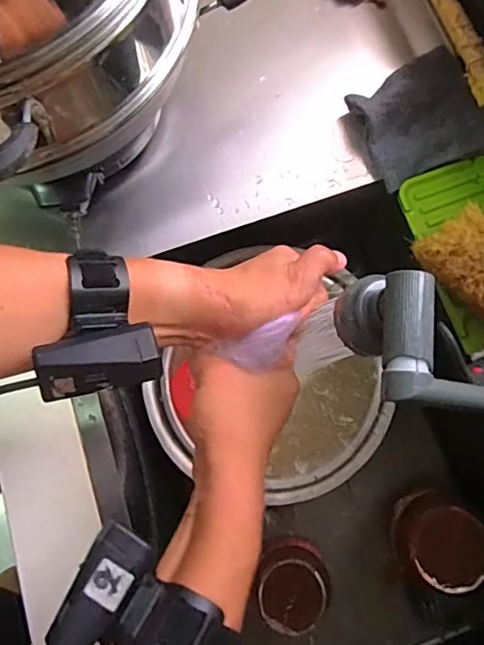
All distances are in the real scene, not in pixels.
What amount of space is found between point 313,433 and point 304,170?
293mm

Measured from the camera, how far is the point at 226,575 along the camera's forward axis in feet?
1.10

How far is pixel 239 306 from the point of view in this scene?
1.282 feet

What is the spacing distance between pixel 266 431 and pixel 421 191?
31.5cm

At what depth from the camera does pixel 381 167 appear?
1.826ft

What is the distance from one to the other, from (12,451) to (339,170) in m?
0.43

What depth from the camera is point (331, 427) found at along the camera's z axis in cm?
63.6

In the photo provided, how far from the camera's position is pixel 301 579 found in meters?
0.60

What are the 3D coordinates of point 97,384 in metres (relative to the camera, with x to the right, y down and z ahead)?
(-0.084, 0.035, 0.336)

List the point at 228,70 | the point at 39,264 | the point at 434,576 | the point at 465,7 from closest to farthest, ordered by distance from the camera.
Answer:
the point at 39,264
the point at 465,7
the point at 434,576
the point at 228,70

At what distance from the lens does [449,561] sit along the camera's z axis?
1.831ft

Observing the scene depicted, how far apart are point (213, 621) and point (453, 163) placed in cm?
46.4

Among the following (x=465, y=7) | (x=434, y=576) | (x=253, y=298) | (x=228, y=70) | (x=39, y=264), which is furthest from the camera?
(x=228, y=70)

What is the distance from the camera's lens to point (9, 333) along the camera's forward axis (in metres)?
0.33

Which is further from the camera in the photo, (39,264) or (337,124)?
(337,124)

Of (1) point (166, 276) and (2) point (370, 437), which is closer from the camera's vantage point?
(1) point (166, 276)

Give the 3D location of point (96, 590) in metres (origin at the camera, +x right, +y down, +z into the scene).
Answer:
(-0.079, 0.146, 0.326)

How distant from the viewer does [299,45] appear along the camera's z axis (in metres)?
0.61

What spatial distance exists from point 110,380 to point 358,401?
0.37 meters

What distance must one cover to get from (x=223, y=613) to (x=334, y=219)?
0.40 metres

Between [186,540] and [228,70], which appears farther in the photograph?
[228,70]

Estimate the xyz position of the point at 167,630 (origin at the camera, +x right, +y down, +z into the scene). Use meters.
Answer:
(-0.039, 0.163, 0.316)

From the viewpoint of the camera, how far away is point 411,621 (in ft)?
2.27
